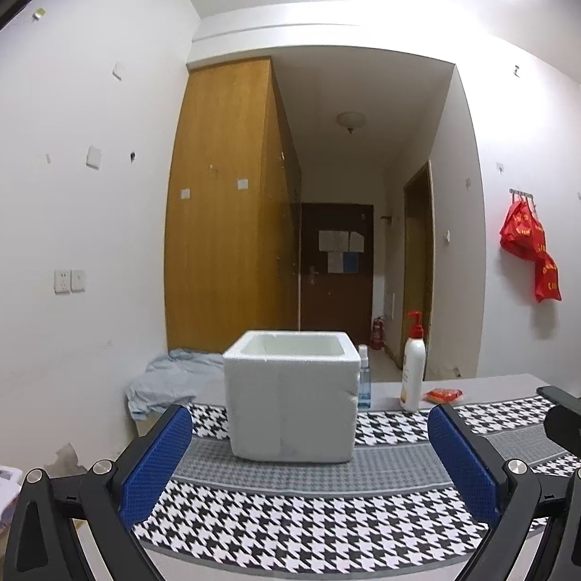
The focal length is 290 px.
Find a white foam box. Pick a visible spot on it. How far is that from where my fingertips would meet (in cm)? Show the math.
Where the fingertips would meet: at (308, 397), depth ~ 13.1 cm
White foam box: at (291, 401), depth ~ 36.2 cm
Forward = object depth - fingertip depth = 36.2 - 13.1 = 23.1 cm
Right of the fingertips ~ -2.3 cm
Down from the fingertips ~ 6.8 cm
Straight-line distance = sqrt(forward**2 + right**2 + down**2) = sqrt(23.1**2 + (-2.3)**2 + 6.8**2) = 24.2 cm
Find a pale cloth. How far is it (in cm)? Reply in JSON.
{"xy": [168, 383], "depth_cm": 123.8}
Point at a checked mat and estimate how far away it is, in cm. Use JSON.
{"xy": [307, 515], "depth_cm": 27.7}
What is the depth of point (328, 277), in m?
4.031
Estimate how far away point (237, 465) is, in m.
0.368
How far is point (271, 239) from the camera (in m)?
1.887
